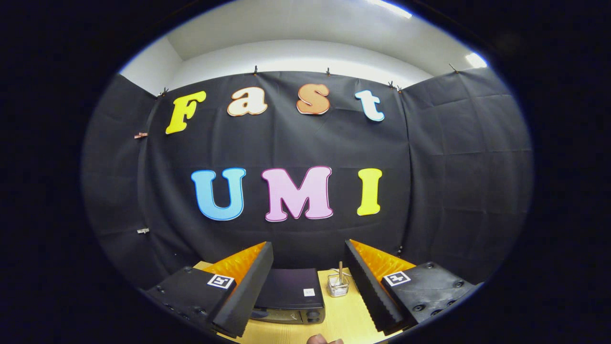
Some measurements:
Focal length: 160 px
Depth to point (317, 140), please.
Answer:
874 mm
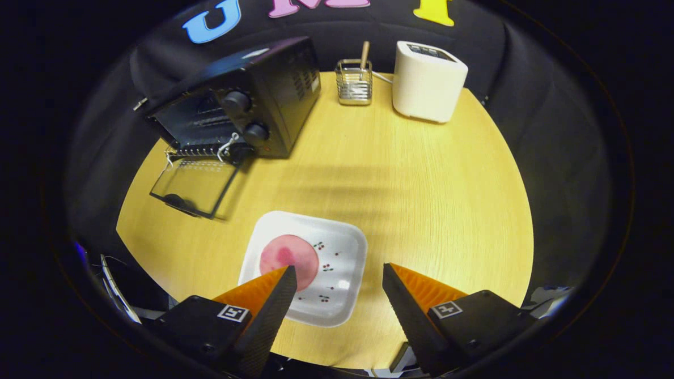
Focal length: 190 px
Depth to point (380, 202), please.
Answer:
252 mm
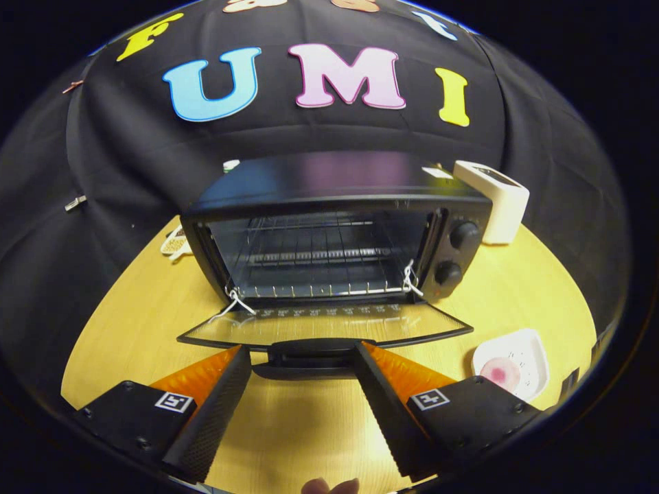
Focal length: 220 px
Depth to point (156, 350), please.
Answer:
229 mm
